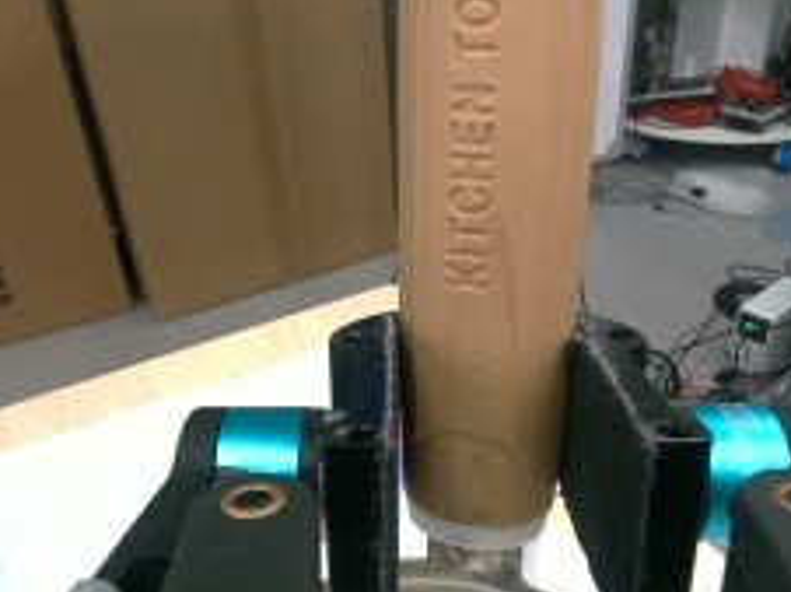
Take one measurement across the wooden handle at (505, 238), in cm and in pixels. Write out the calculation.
True size ≈ 2.2 cm
Opposite edges: (404, 238), (582, 238)
Size in the image = 582 - 404 = 178 px
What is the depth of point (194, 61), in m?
1.787
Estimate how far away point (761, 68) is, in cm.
274.8
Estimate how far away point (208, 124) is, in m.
1.873
